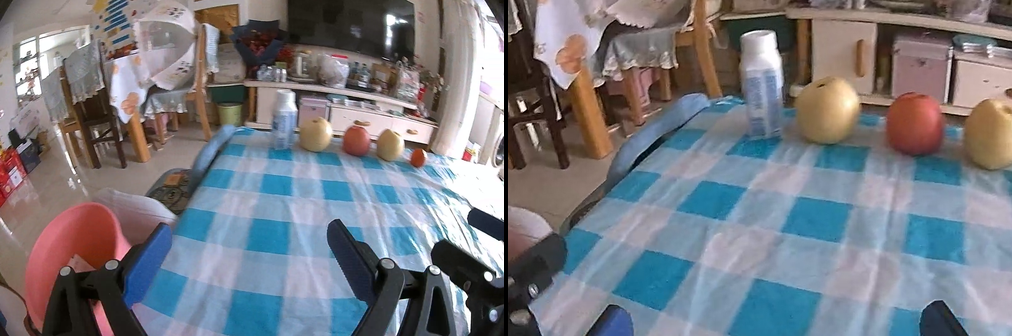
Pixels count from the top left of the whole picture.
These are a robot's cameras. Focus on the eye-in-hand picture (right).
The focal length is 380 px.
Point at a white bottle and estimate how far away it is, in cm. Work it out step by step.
Pixel: (762, 93)
Edges: (741, 85), (783, 83)
Size in pixels = √((783 - 741)² + (85 - 83)²) = 42 px
Real size ≈ 5.0 cm
Depth = focal length · real size / size in pixels = 380 · 5.0 / 42 = 45.2 cm
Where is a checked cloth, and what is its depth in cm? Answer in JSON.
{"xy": [839, 265], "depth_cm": 30.3}
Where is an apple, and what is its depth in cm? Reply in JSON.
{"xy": [914, 122], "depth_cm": 39.8}
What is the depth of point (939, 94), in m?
1.265
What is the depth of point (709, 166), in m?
0.439
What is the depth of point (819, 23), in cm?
129.4
